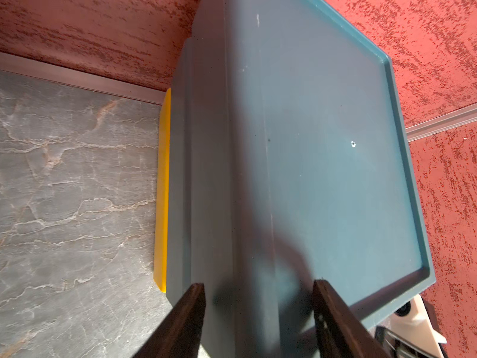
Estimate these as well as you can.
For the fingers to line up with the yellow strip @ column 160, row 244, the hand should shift 10.5 cm left.
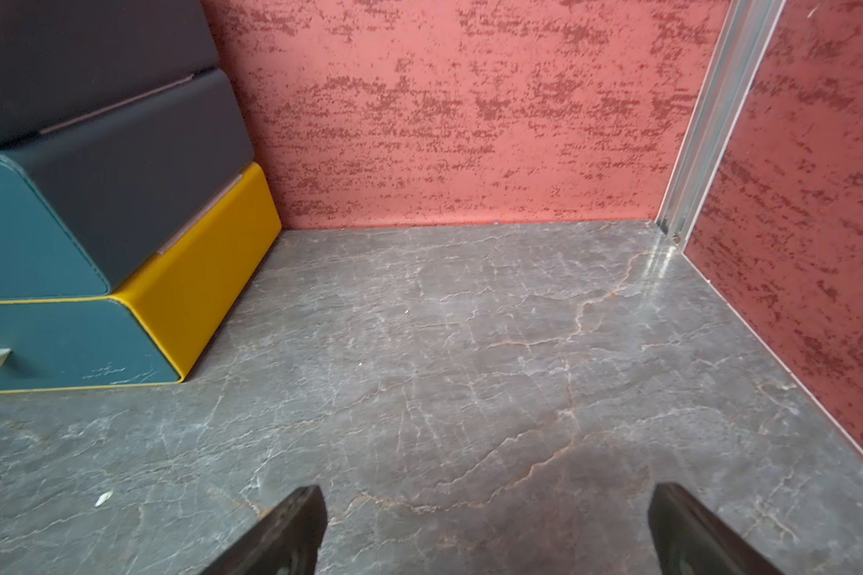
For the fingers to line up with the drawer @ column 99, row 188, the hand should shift 20.9 cm left.
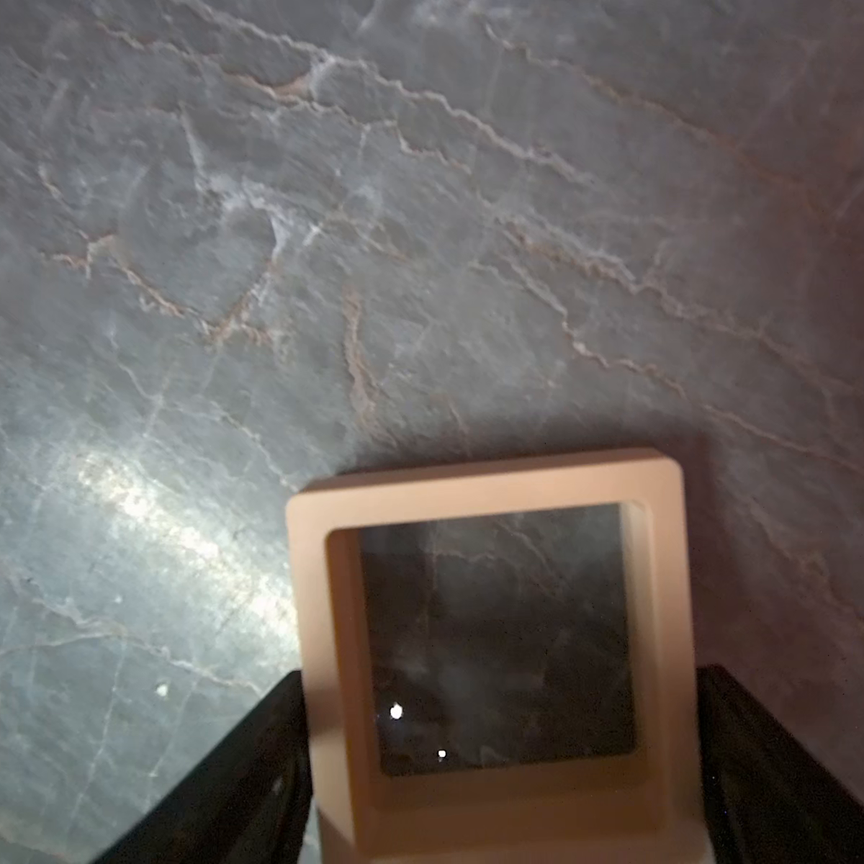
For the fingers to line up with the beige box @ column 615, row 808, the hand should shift 2.2 cm right.
